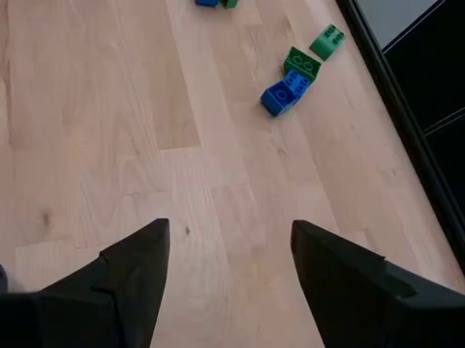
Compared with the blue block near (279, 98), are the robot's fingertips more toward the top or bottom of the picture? bottom
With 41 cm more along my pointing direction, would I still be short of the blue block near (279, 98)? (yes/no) no
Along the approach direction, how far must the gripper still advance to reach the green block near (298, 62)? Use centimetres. 34.9 cm
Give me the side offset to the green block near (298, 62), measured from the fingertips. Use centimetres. 11.3 cm right
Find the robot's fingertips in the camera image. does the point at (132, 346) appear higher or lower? lower
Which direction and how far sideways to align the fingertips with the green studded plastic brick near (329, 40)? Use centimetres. 17.1 cm right
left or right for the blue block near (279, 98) right
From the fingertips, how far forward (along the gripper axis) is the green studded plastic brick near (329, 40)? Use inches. 15.9 in
